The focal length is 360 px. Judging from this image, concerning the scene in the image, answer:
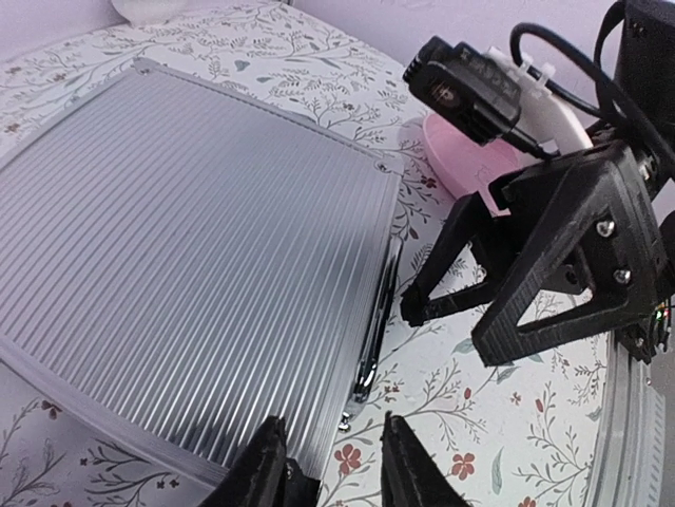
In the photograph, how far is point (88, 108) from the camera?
0.151 m

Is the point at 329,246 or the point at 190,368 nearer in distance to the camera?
the point at 190,368

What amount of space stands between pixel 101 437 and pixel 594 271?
0.227 meters

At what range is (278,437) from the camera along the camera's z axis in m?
0.081

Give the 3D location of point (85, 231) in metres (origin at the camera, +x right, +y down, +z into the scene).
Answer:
(-0.094, -0.006, 0.114)

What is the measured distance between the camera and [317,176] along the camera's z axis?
18.3cm

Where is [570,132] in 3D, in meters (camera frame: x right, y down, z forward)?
(0.109, -0.054, 0.136)

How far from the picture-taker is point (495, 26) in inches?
18.41

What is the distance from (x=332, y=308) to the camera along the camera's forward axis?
5.39 inches

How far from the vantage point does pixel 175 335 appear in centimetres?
10.8

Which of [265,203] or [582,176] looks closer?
[582,176]

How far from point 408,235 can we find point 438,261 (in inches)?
3.78

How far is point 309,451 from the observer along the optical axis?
0.099m

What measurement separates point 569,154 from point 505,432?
0.176 m

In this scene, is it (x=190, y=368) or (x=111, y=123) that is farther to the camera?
(x=111, y=123)

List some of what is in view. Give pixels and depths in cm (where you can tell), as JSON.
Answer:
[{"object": "handle", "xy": [378, 317]}, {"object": "case", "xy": [179, 232], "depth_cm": 13.1}]

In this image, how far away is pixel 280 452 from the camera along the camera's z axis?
8.0 cm
